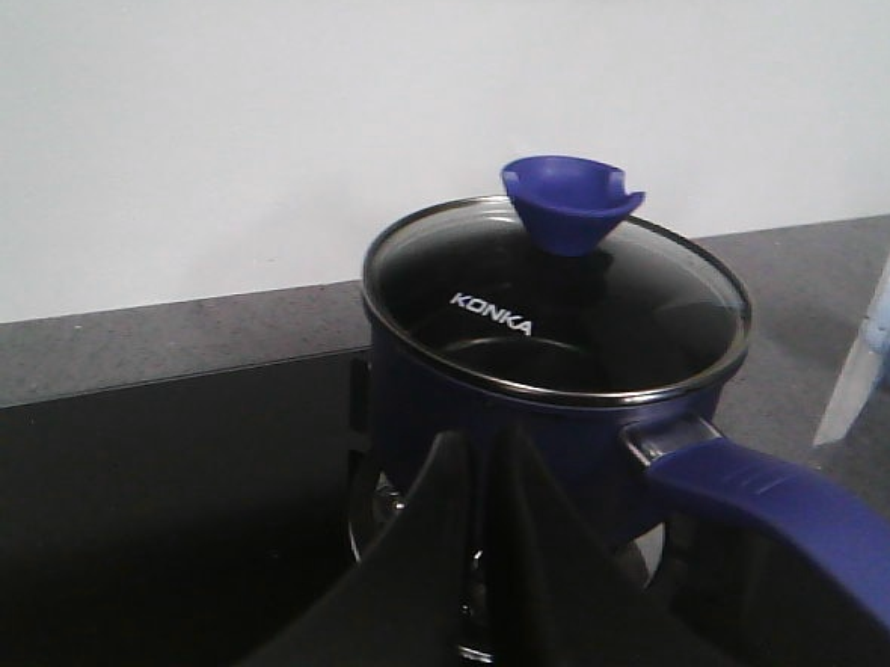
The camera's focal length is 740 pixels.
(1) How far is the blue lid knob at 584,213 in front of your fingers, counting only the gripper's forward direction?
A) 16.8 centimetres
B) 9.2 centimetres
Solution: A)
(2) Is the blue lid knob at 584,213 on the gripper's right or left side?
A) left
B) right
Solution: B)
